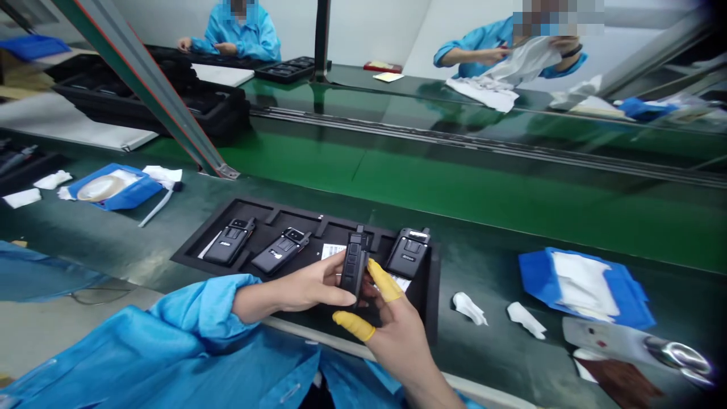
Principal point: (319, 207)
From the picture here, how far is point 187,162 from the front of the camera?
1.815 ft

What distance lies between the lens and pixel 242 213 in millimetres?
439

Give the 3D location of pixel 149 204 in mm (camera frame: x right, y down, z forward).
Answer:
(-436, -11, 469)

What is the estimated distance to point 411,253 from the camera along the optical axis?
345 mm

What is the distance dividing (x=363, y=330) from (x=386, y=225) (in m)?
0.283

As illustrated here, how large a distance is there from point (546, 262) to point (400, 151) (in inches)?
51.44

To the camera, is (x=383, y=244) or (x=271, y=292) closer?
(x=271, y=292)

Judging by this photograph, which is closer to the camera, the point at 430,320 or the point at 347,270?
the point at 347,270

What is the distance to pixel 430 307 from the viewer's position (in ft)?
1.018

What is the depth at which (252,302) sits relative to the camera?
22.4 cm

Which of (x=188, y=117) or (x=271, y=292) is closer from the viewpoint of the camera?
(x=271, y=292)

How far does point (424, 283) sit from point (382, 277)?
185 millimetres

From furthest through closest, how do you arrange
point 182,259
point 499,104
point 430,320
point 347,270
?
point 499,104 > point 182,259 > point 430,320 > point 347,270

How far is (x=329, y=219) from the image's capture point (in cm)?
40.9

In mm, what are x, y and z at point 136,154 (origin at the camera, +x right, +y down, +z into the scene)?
(-576, -220, 576)

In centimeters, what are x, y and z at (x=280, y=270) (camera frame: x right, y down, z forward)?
(-7.4, 15.9, 35.0)

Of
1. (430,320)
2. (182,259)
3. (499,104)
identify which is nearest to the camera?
(430,320)

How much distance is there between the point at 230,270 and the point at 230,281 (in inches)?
4.41

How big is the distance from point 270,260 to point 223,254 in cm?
9.3

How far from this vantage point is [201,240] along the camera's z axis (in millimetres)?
404

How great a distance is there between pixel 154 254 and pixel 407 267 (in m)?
0.522

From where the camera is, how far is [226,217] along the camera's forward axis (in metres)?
0.430

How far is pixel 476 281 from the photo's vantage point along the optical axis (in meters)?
0.362
